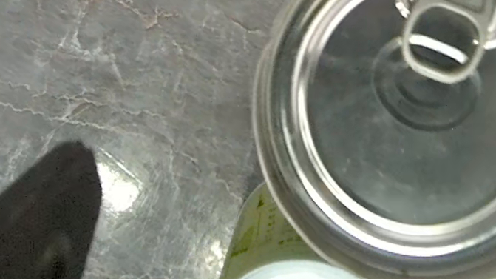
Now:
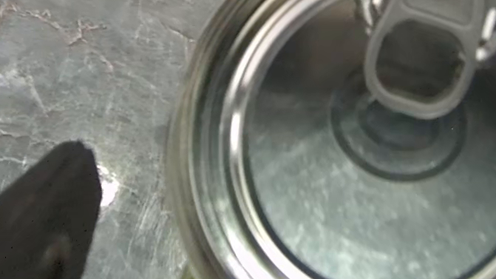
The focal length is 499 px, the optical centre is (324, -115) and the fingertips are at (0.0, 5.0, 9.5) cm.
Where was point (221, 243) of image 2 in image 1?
[288, 166]
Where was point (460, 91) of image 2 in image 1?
[473, 65]
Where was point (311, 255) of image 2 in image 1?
[354, 183]
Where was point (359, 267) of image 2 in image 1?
[390, 195]
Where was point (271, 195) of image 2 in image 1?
[326, 133]
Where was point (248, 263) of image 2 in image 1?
[307, 185]
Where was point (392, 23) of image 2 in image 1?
[423, 8]
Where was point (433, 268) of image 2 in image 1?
[448, 200]
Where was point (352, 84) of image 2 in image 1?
[391, 53]
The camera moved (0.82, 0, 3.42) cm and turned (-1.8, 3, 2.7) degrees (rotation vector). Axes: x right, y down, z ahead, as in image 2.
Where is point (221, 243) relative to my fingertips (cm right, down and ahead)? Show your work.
Same point in image 1: (288, 166)
Lens distortion: small
Without the rotation = (288, 166) rotated by (1.8, -3, -2.7) degrees = (275, 149)
Parallax in y = 149 - 243 = -94 px
Pixels from centre = 149 - (-115) = 264 px
Depth = (focal length × move down - pixels from centre × move ahead) / parallax = (499 × 0 - 264 × 3.42) / (-94) = (0 - 902.88) / (-94) = -902.88 / (-94) = 9.6 cm
Right of the camera ≈ -2.0 cm
Down from the camera ≈ 6.5 cm
Offset = (right, down, depth) - fingertips = (-2.0, 6.5, 9.6) - (0.0, 5.0, 9.5) = (-2.0, 1.5, 0.1) cm
Would the fingertips close on that exact spot? maybe
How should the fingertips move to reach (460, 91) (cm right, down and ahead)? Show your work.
Same point in image 1: (473, 65)
Lens distortion: small
Without the rotation = (473, 65) rotated by (1.8, -3, -2.7) degrees = (451, 39)
Parallax in y = 39 - 91 = -52 px
Pixels from centre = 39 - (-115) = 154 px
Depth = (focal length × move down - pixels from centre × move ahead) / parallax = (499 × 0 - 154 × 3.42) / (-52) = (0 - 526.68) / (-52) = -526.68 / (-52) = 10.1 cm
Right of the camera ≈ 2.7 cm
Down from the camera ≈ 3.9 cm
Offset = (right, down, depth) - fingertips = (2.7, 3.9, 10.1) - (0.0, 5.0, 9.5) = (2.7, -1.1, 0.6) cm
Would the fingertips close on that exact spot? maybe
